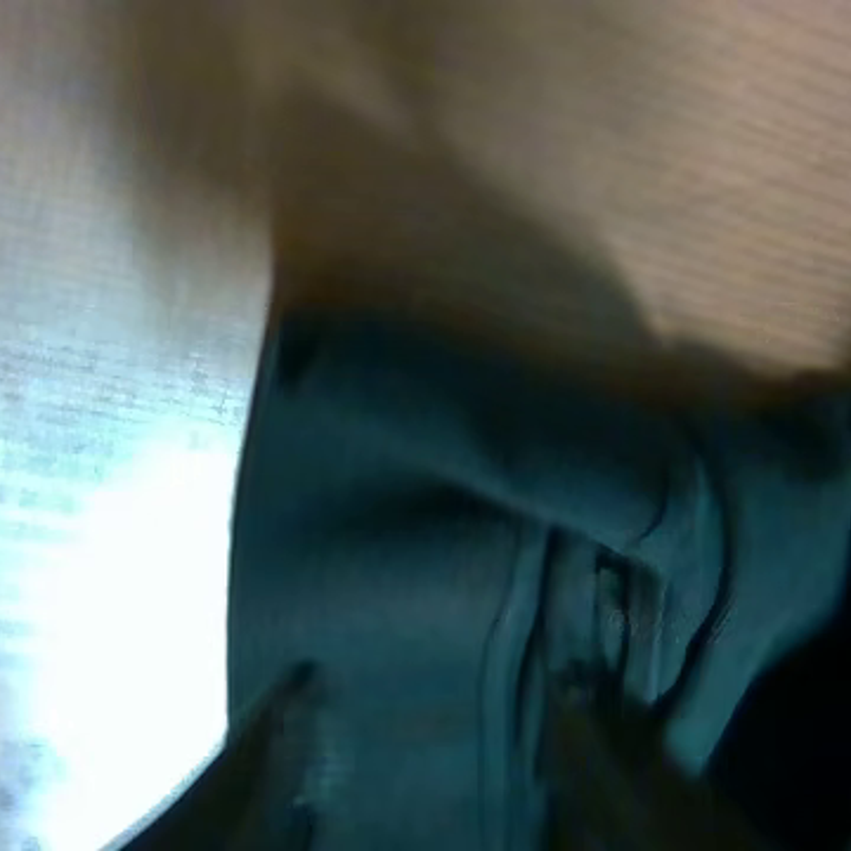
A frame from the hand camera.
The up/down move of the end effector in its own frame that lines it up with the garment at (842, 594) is 5.7 cm down.
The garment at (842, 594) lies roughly 15.2 cm from the fingertips.
